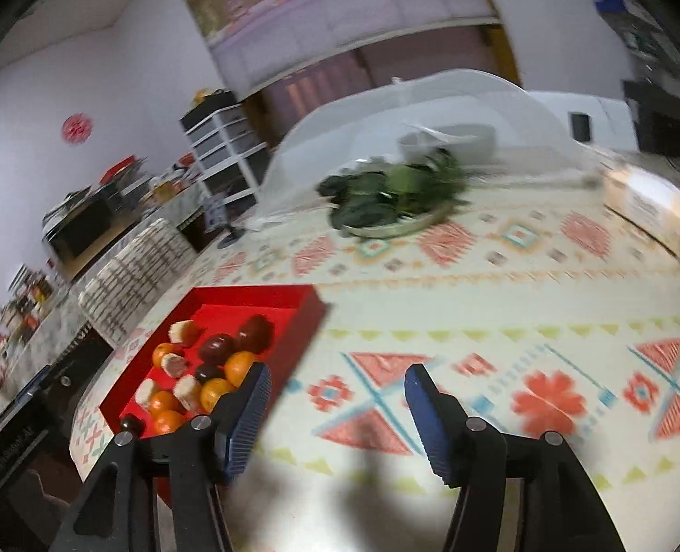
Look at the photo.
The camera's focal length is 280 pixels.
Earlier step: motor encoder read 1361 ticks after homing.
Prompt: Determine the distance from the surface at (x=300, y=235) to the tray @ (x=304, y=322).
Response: 247 millimetres

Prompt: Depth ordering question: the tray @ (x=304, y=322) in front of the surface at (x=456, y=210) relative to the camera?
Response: yes

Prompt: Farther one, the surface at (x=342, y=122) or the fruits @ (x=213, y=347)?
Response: the surface at (x=342, y=122)

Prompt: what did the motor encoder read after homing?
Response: It read 1361 ticks.

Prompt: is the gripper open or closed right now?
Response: The gripper is open.

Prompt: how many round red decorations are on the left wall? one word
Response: One

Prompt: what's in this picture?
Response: A patterned tabletop with a red tray of fruit-like items on the left and leafy greens under a sheer cover at the back, in a cluttered room.

